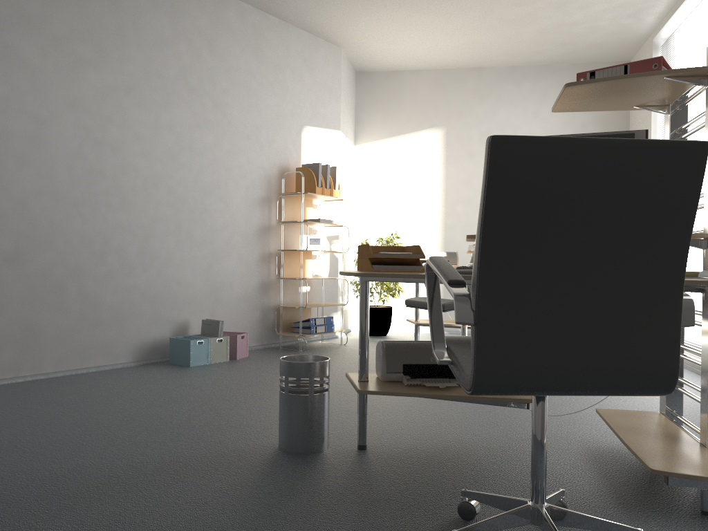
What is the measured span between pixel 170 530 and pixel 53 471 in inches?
28.9

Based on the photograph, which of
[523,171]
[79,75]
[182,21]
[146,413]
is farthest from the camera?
[182,21]

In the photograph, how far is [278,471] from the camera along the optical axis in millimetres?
2242

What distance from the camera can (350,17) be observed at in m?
5.54

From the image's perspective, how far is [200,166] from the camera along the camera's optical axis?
4911 millimetres

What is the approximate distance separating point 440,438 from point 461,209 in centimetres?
450

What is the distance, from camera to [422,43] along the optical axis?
6172mm

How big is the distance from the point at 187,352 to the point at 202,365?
155mm

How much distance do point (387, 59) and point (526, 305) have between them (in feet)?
18.8

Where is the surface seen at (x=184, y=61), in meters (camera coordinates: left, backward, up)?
(1.32, -4.78, 1.59)

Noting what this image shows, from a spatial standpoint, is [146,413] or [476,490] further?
[146,413]

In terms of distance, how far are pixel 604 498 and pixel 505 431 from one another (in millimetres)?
813

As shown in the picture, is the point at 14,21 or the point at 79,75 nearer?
the point at 14,21

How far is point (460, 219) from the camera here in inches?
272

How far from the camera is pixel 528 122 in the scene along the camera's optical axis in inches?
266

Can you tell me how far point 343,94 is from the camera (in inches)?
255

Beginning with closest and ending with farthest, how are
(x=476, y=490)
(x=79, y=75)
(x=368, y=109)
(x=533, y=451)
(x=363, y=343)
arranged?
(x=533, y=451) → (x=476, y=490) → (x=363, y=343) → (x=79, y=75) → (x=368, y=109)

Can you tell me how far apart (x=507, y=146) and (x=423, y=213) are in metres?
5.69

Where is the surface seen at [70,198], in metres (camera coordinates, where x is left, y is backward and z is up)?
(1.88, -4.07, 0.44)

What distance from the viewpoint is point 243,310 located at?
209 inches

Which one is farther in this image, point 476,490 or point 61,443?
point 61,443

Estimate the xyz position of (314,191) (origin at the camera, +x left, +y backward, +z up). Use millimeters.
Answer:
(356, -5487, 665)

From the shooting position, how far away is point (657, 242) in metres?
1.39
